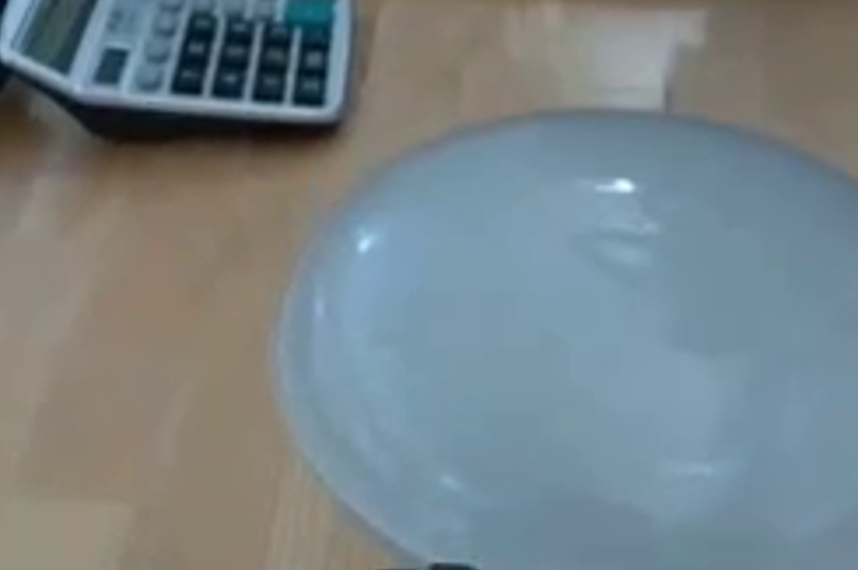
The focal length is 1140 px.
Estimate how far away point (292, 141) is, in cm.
47.2
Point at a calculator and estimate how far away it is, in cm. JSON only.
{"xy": [176, 43], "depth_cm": 48.6}
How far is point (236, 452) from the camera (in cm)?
35.8
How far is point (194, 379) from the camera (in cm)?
38.1
